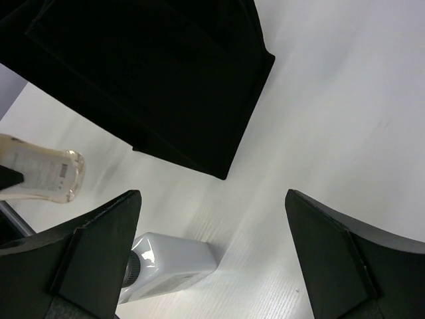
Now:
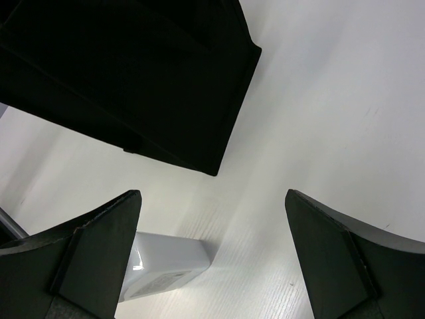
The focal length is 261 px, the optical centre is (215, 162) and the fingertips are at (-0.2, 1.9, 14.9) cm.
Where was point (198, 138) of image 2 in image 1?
[210, 141]
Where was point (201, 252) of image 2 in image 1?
[208, 255]
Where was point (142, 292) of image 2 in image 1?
[151, 292]
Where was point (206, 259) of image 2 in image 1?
[213, 262]
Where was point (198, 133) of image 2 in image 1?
[211, 136]
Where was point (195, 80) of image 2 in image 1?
[212, 84]
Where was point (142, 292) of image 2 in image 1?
[151, 292]
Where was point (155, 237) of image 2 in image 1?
[168, 239]
